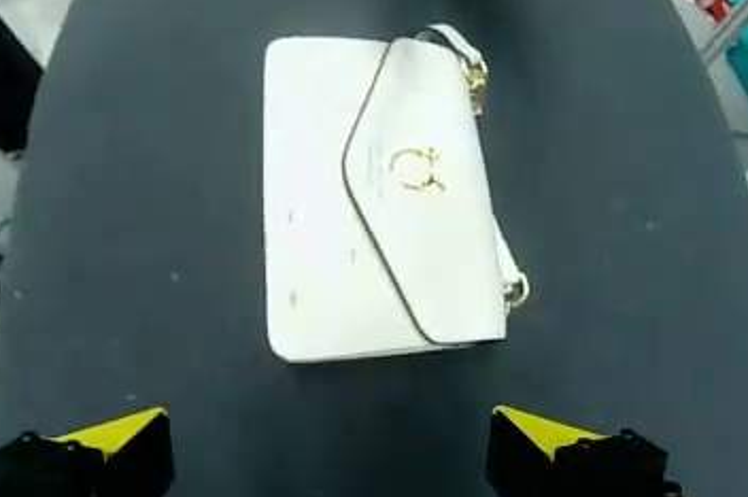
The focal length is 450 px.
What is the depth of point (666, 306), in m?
0.277
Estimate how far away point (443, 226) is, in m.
0.242
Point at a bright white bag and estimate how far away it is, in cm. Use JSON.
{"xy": [387, 262], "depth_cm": 23.4}
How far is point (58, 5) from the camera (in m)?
1.417
